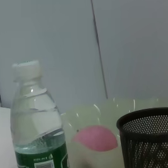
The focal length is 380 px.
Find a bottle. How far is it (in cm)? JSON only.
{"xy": [39, 139], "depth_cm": 41.0}
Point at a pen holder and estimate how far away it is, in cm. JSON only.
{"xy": [161, 151], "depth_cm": 34.9}
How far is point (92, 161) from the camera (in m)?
0.479
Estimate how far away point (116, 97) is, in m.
0.683
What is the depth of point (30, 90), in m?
0.419
